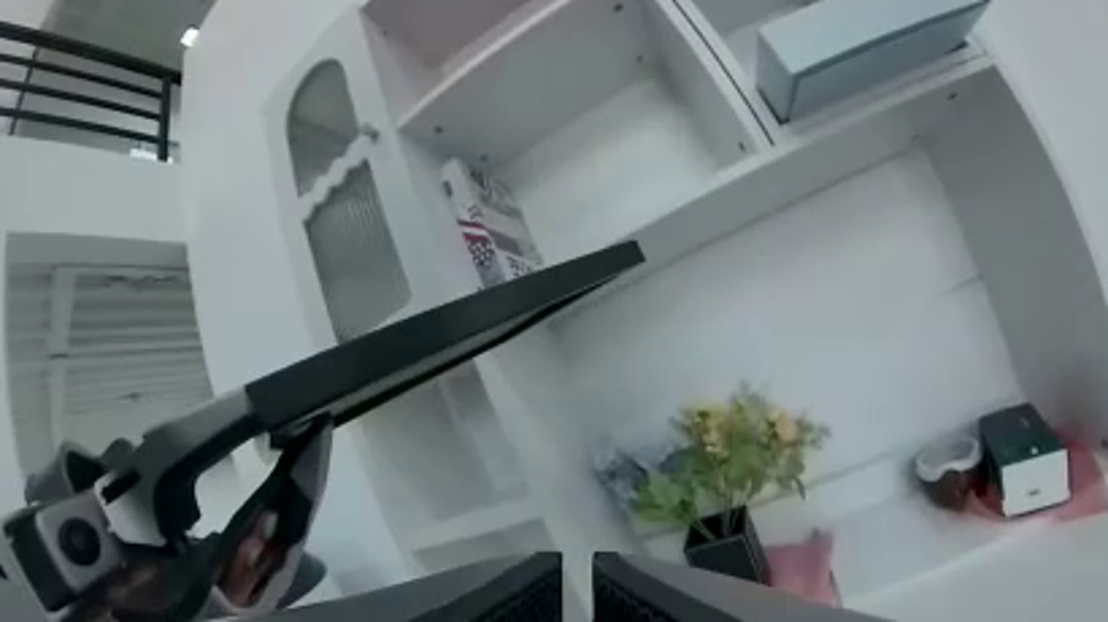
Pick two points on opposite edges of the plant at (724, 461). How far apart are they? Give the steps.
Physical size: about 30.5 cm
Edges: (630, 504), (812, 421)
Size in pixels = sqrt((812 - 630)^2 + (504 - 421)^2) = 200 px
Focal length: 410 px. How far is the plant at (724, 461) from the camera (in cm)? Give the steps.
Depth = focal length * physical size / size in pixels = 410 * 30.5 / 200 = 62.5 cm
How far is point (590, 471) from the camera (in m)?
0.643
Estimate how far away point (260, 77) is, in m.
1.098
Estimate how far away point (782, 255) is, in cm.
60.5
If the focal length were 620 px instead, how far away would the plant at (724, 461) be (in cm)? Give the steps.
Depth = focal length * physical size / size in pixels = 620 * 30.5 / 200 = 94.5 cm
